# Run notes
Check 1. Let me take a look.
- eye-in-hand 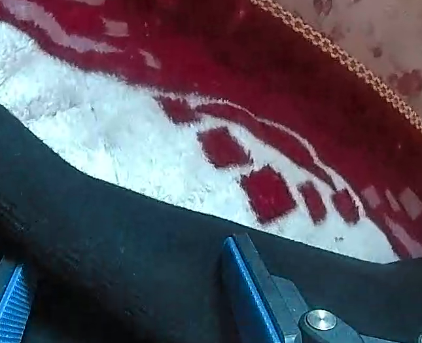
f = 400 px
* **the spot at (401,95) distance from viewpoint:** 11.3 inches.
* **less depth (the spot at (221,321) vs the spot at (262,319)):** The spot at (262,319).
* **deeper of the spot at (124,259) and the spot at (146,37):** The spot at (146,37).
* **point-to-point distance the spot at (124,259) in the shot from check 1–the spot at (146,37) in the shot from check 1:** 5.5 inches.
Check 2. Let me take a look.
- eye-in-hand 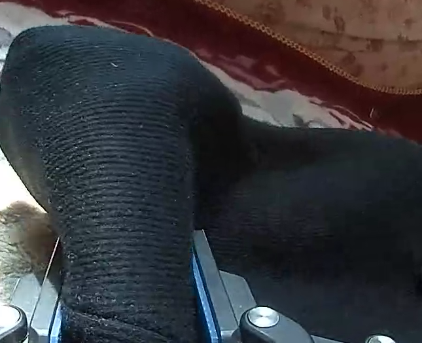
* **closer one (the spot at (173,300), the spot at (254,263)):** The spot at (173,300).
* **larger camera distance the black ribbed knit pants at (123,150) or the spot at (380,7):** The spot at (380,7).
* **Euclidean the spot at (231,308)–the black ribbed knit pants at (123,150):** 1.8 inches.
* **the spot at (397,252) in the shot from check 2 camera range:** 6.7 inches.
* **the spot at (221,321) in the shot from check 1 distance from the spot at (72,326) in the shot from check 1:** 1.8 inches.
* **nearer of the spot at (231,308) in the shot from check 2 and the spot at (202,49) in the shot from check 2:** The spot at (231,308) in the shot from check 2.
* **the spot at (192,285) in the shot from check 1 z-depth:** 4.6 inches.
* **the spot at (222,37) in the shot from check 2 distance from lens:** 16.7 inches.
